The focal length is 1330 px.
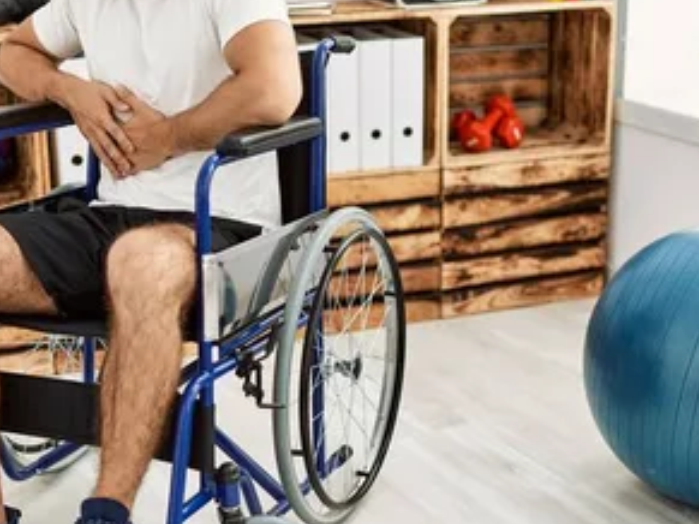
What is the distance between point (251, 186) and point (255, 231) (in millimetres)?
97

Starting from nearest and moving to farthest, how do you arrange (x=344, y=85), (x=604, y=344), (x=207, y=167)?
(x=207, y=167)
(x=604, y=344)
(x=344, y=85)

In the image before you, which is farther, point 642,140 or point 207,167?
point 642,140

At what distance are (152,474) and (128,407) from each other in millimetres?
741

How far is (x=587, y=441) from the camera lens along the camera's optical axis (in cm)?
278

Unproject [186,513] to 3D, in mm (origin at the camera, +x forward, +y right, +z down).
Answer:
(1980, -241, 370)

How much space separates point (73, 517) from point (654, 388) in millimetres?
1071

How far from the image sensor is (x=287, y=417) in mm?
2107

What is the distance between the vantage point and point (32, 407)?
2.04 m

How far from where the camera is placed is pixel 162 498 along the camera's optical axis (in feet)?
8.31

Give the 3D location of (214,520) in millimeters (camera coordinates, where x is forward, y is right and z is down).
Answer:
(2446, -246, 470)

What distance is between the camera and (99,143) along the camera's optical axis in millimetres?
2212

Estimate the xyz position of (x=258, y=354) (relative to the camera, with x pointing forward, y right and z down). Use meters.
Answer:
(2.18, -0.15, 0.15)

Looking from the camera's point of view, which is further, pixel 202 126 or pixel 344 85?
pixel 344 85

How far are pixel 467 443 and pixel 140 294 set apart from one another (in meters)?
1.05

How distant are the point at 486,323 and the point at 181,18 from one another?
1.55 meters

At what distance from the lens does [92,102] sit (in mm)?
2205

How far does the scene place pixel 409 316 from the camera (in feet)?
11.4

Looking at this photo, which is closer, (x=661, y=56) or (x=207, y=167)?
(x=207, y=167)

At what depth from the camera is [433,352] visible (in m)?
3.28

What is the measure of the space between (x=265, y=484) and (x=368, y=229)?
1.54 ft

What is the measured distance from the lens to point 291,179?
2.33 m

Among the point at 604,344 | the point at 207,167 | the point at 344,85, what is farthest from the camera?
the point at 344,85
